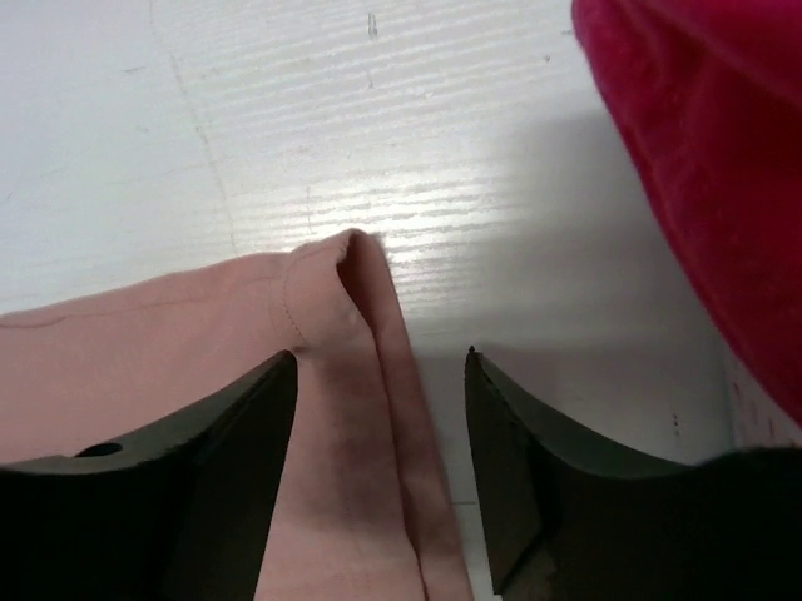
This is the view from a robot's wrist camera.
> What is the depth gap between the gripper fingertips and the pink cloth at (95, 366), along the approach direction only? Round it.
About 2 cm
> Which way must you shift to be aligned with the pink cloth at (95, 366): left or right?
Left
